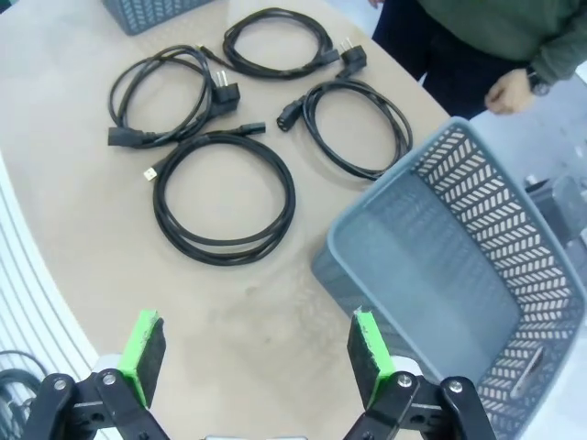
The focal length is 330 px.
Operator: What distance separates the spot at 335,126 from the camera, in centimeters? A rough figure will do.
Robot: 44 cm
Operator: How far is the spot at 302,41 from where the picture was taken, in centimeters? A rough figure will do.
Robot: 47 cm
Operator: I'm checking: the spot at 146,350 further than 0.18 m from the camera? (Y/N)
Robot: N
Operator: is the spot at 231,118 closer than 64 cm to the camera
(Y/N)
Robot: Y
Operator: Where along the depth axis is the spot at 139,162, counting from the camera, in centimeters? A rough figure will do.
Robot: 38 cm
